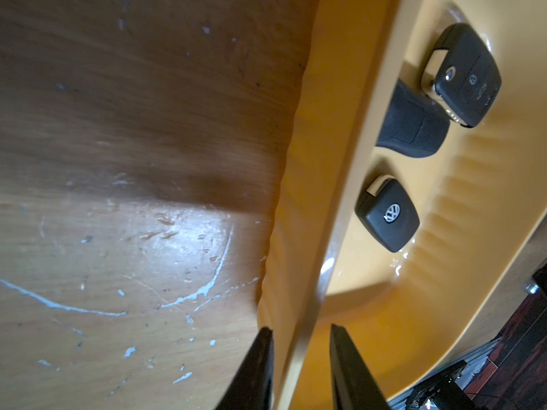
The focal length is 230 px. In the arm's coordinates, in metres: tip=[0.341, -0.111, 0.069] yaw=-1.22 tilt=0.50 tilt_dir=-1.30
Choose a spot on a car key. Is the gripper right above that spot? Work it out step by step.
Car key: pixel (462, 80)
Going straight down, the gripper lands at: (298, 337)
Gap right in the picture ≈ 0.125 m
Gap up in the picture ≈ 0.085 m
Picture right, in the arm's axes = (cos(yaw), sin(yaw)) = (cos(-1.22), sin(-1.22)) = (0.344, -0.939)
Picture up, in the arm's axes = (-sin(yaw), cos(yaw)) = (0.939, 0.344)
Move = gap right × picture right + gap up × picture up = 0.125 × (0.344, -0.939) + 0.085 × (0.939, 0.344) = (0.123, -0.088) m
Target = tip + move = (0.341, -0.111) + (0.123, -0.088) = (0.464, -0.199) m
Distance to move = √(0.123² + (-0.088)²) = 0.151 m
Lined up (within 0.02 m)? 0.151 ≥ 0.02, so no
